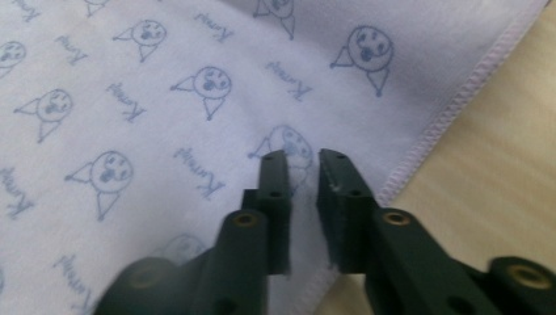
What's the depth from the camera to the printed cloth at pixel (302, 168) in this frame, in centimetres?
That's 10.3 cm.
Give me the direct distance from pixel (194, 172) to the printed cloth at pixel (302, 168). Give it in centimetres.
Roughly 4.2 cm in a straight line.
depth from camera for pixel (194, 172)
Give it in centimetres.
It's 11.1 cm away.
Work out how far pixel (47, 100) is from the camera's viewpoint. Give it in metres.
It's about 0.143 m away.
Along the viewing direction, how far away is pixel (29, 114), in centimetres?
I'd estimate 14.1 cm.
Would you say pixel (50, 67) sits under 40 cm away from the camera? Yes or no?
Yes
